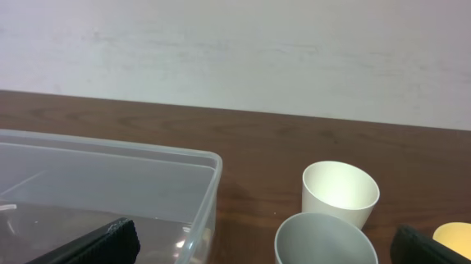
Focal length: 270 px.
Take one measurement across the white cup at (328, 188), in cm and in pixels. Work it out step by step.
Physical span ≈ 7.6 cm
Edge pixels: (302, 181), (376, 203)
Span in pixels = √((376 - 302)² + (203 - 181)²) = 77 px
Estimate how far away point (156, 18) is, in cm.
53.2
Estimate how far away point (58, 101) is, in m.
0.620
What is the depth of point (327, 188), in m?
0.306
